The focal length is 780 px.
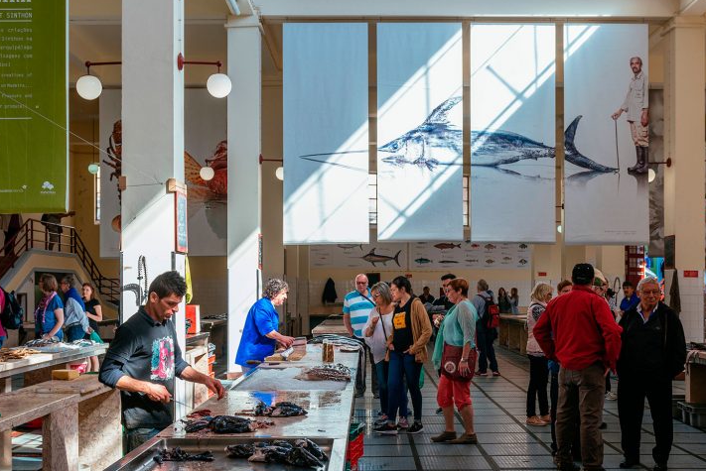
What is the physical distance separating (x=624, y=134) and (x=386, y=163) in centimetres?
438

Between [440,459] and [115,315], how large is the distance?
54.6 feet

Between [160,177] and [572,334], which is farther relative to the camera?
[160,177]

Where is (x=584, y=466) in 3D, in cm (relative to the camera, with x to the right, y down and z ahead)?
(187, 187, 618)

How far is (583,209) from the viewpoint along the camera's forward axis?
14.1m

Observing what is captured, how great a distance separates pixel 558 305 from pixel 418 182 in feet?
25.8

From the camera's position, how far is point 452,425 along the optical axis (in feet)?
25.1

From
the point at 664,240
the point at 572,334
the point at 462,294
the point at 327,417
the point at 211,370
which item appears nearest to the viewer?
the point at 327,417

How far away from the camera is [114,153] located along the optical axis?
17066 mm

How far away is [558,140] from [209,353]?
1411cm

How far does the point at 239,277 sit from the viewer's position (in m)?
13.9

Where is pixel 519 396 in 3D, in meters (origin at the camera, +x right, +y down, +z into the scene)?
(2.39, 2.31, 11.05)

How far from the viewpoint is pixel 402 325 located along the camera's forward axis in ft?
25.9

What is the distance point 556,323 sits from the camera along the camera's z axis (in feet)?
20.9

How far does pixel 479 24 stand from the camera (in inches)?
563

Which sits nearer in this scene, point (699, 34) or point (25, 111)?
point (25, 111)

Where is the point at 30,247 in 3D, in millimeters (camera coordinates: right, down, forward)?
(-7597, 293, 18943)

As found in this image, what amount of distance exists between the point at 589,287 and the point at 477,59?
8743mm

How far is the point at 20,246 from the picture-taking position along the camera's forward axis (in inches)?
791

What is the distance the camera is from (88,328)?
1097cm

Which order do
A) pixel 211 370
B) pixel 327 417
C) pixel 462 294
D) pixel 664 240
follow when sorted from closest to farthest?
pixel 327 417 → pixel 462 294 → pixel 211 370 → pixel 664 240

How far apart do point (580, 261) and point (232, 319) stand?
47.3 feet

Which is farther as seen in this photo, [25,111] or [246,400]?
[25,111]
